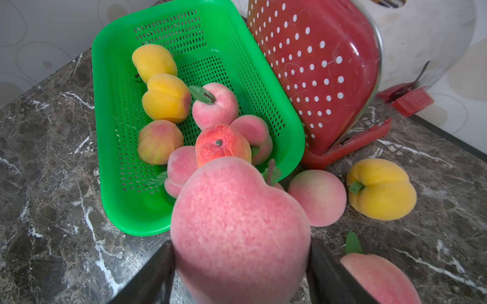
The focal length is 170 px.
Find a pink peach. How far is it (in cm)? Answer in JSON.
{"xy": [220, 112], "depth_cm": 26.6}
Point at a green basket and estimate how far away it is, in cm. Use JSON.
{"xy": [200, 29], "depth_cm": 37.0}
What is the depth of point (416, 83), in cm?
18.3
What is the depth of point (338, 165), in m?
0.308
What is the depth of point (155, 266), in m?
0.072
